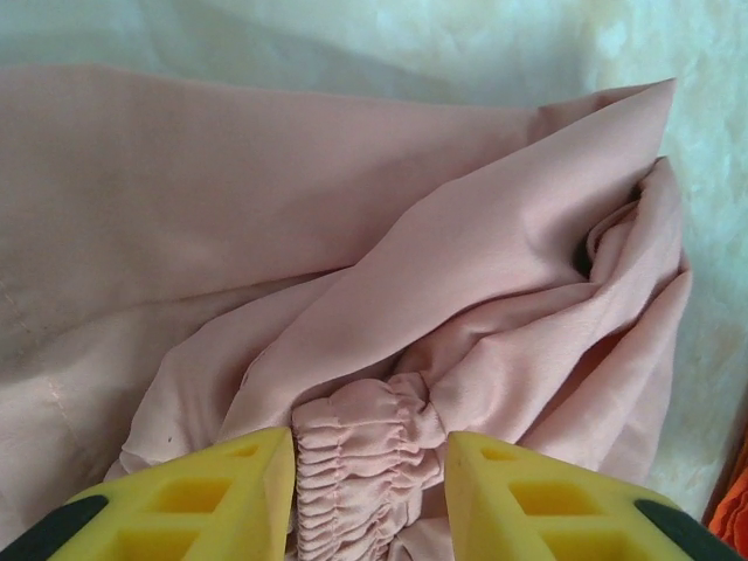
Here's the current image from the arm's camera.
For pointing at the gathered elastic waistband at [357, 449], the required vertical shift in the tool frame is down.
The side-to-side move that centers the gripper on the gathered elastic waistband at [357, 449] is 0.003 metres left.
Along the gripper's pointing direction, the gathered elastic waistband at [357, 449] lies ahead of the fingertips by 0.021 metres.
